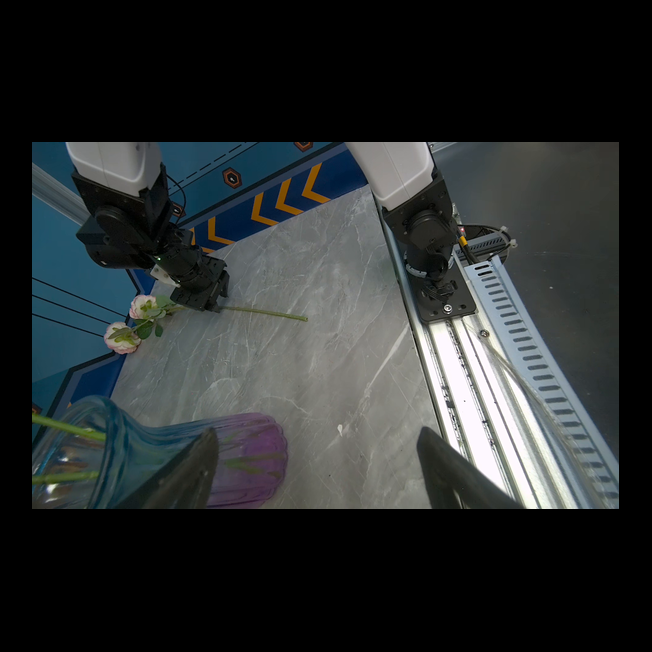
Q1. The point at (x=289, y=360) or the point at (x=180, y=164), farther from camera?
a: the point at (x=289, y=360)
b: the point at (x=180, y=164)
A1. b

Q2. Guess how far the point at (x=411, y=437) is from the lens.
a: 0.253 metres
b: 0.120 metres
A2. a

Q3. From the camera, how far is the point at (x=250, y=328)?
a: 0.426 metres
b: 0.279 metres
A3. a

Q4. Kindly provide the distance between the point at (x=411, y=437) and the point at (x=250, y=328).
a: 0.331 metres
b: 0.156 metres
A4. a

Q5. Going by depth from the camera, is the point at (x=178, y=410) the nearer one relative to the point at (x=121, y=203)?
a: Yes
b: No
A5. b

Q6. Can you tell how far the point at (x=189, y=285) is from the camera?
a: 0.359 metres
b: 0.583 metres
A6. a

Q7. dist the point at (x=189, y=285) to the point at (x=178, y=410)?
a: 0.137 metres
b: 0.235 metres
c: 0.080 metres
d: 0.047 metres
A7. b

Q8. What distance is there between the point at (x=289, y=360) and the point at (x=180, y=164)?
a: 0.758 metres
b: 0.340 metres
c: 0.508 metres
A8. c

